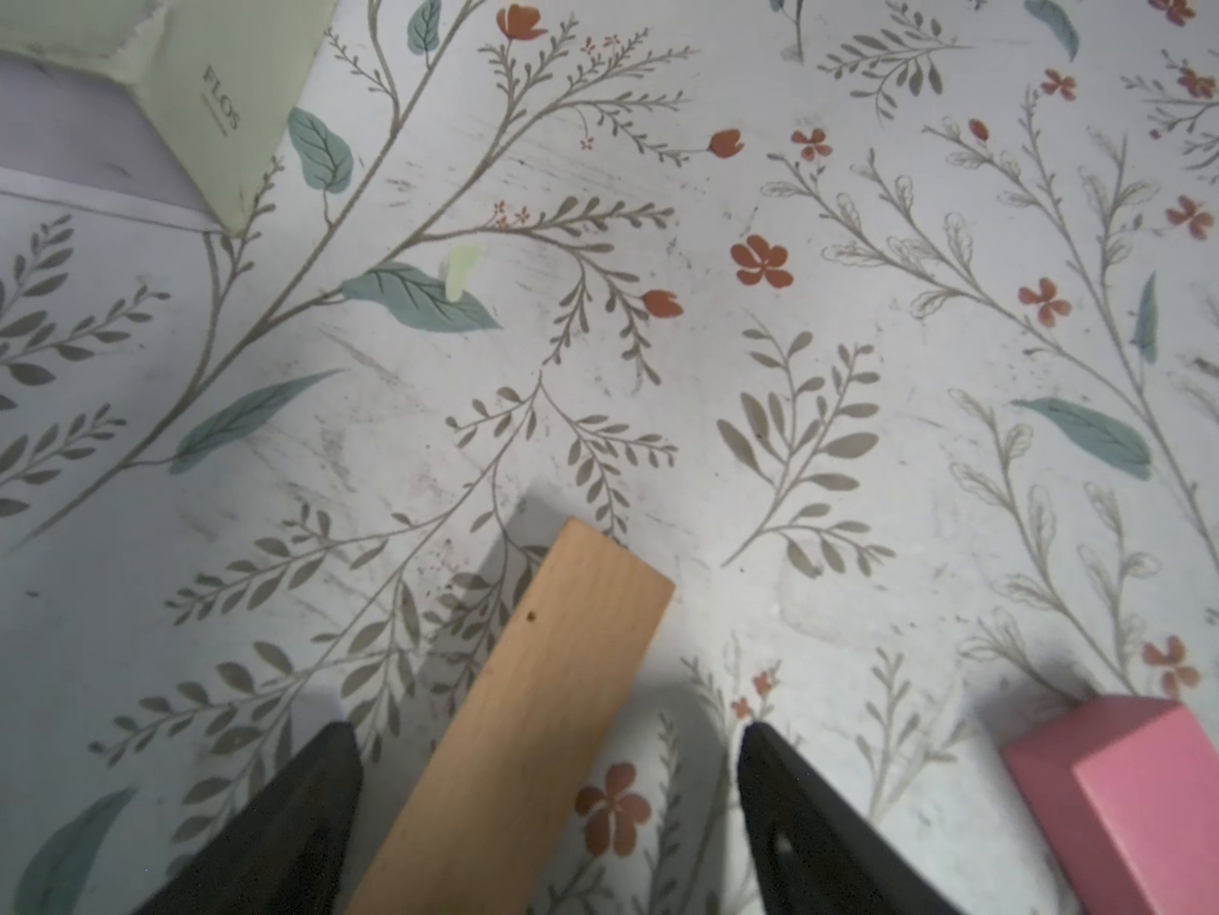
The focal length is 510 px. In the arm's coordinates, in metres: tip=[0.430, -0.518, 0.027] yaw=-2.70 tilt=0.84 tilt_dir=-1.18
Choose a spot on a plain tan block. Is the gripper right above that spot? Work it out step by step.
Plain tan block: pixel (526, 698)
Where the gripper would land: (545, 745)
Gap right in the image ≈ -0.003 m
Gap up in the image ≈ 0.008 m
Image right, in the arm's axes = (cos(yaw), sin(yaw)) = (cos(-2.70), sin(-2.70)) = (-0.904, -0.427)
Image up, in the arm's axes = (-sin(yaw), cos(yaw)) = (0.427, -0.904)
Move = gap right * image right + gap up * image up = -0.003 * (-0.904, -0.427) + 0.008 * (0.427, -0.904) = (0.006, -0.006) m
New position = tip + move = (0.430, -0.518) + (0.006, -0.006) = (0.436, -0.524) m
Distance to move = sqrt(0.006^2 + (-0.006)^2) = 0.008 m
Lined up (within 0.02 m)? 0.008 < 0.02, so yes
